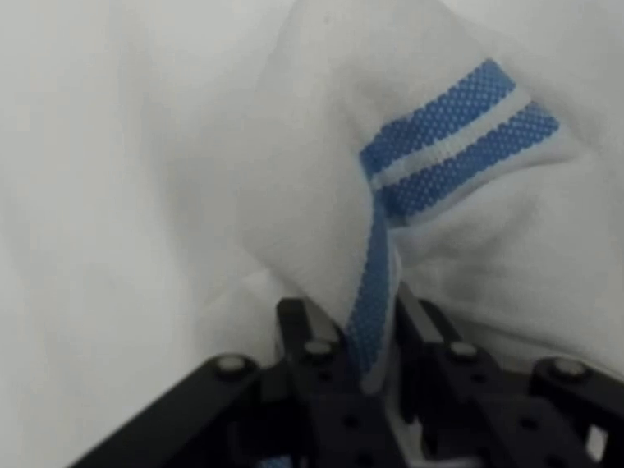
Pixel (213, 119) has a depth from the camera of 19.8 centimetres.
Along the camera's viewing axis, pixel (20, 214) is 22.0 centimetres out.
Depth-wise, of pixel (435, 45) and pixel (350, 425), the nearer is pixel (350, 425).
